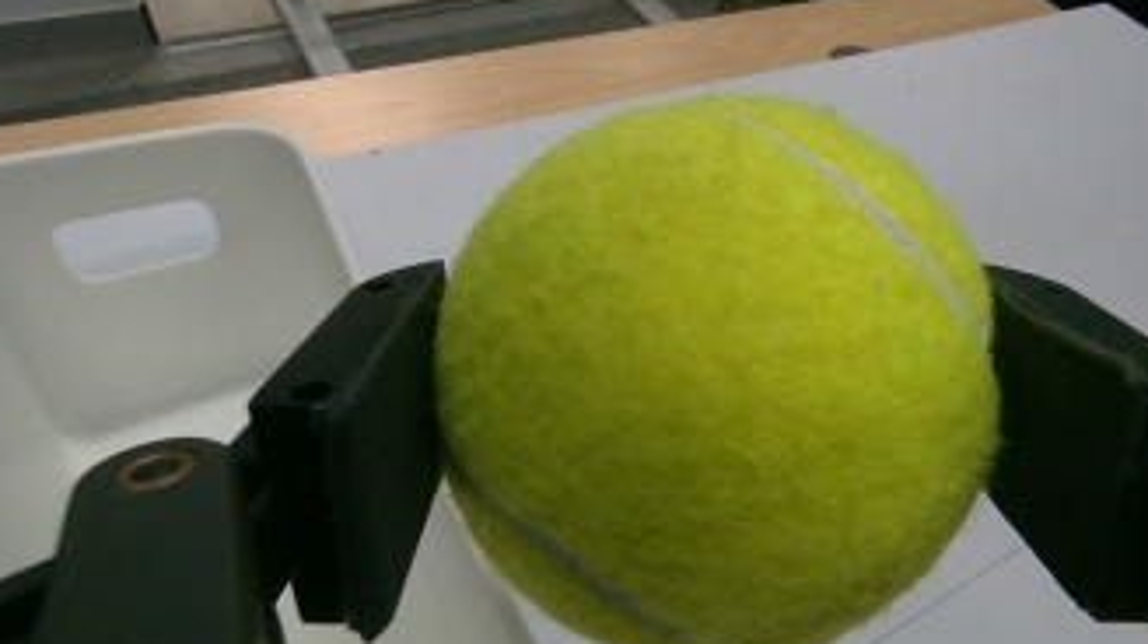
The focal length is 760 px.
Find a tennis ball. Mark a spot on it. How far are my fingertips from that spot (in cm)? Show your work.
Where the fingertips would meet: pixel (688, 348), depth ≈ 10.8 cm
Tennis ball: pixel (719, 400), depth ≈ 7.6 cm
Forward = object depth - fingertip depth = 7.6 - 10.8 = -3.2 cm
Right of the fingertips ≈ 0.2 cm
Down from the fingertips ≈ 0.7 cm
Total distance = √(forward² + right² + down²) = √((-3.2)² + 0.2² + 0.7²) = 3.3 cm
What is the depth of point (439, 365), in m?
0.096
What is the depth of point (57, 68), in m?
1.454
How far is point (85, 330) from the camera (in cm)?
22.9
